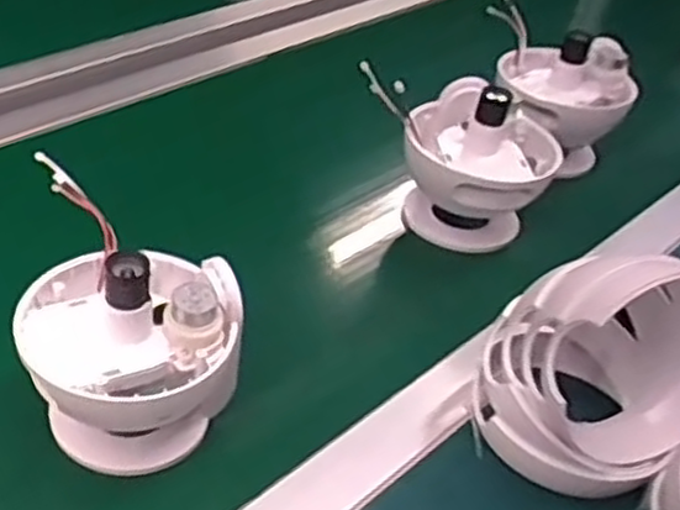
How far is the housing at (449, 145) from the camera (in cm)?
65.7
